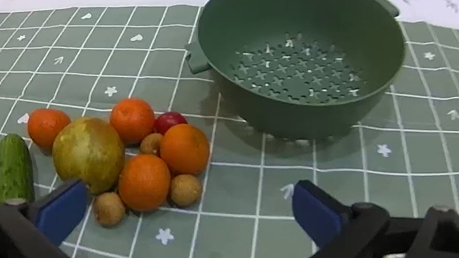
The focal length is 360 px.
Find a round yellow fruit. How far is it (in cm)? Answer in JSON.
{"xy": [88, 151], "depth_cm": 27.0}
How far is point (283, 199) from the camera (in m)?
0.280
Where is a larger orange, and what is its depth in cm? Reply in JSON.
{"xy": [146, 179], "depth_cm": 26.8}
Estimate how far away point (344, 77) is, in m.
0.362
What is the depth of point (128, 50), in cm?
43.6
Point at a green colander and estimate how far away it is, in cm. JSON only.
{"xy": [302, 54], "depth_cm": 39.5}
